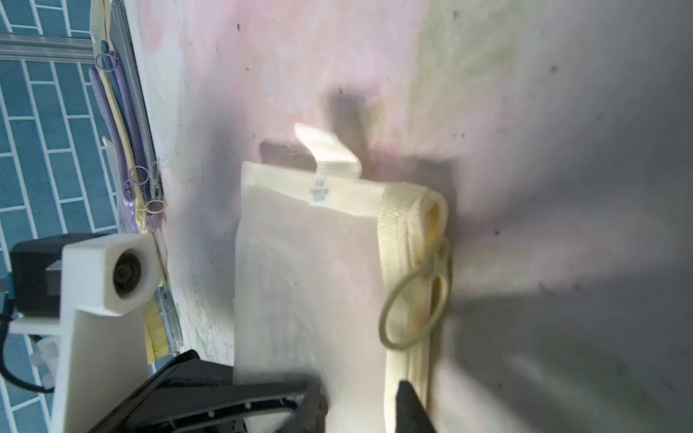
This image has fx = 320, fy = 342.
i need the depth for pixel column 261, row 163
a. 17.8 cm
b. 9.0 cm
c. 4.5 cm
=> a. 17.8 cm
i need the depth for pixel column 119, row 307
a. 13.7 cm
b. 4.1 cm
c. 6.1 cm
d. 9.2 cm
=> a. 13.7 cm
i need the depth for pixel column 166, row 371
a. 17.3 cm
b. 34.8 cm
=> a. 17.3 cm
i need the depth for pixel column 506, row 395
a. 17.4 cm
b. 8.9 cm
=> b. 8.9 cm
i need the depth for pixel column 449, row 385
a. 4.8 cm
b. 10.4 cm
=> b. 10.4 cm
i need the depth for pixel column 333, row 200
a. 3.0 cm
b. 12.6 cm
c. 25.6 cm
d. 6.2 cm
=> b. 12.6 cm
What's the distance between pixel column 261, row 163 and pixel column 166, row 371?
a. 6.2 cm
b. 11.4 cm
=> b. 11.4 cm
